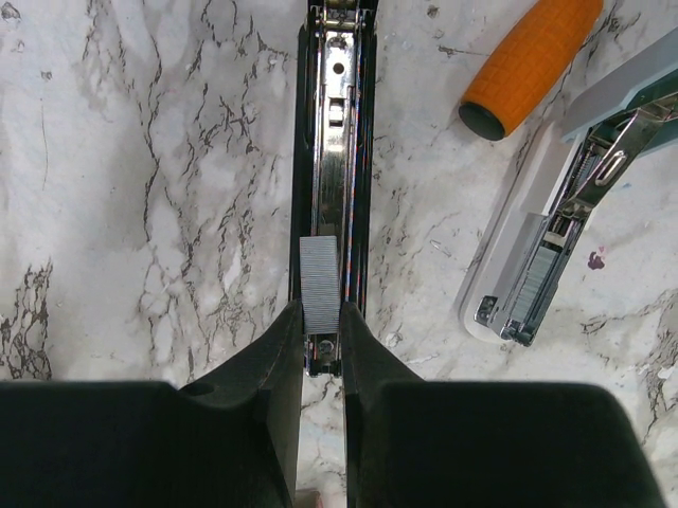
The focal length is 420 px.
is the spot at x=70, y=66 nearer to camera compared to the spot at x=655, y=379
yes
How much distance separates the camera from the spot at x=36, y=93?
172 millimeters
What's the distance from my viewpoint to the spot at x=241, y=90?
175 millimeters
